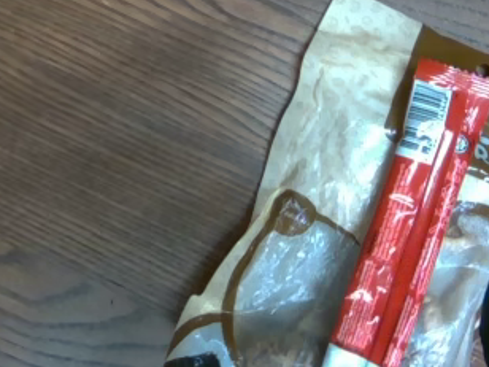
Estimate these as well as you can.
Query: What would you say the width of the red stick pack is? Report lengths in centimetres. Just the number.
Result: 2.8
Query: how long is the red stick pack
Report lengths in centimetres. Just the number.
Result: 12.4
